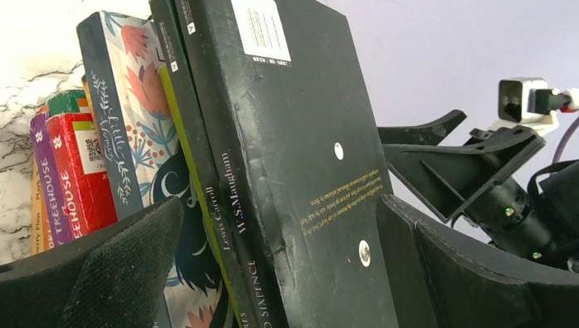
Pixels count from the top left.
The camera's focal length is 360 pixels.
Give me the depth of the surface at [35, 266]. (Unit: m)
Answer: 0.076 meters.
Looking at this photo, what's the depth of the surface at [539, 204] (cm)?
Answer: 33.2 centimeters.
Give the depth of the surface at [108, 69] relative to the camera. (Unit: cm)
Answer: 16.0 centimeters.
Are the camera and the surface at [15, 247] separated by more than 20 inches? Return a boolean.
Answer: False
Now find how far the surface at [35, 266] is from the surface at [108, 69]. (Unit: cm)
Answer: 10.9 centimeters.
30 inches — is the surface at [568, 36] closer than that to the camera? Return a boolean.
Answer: True
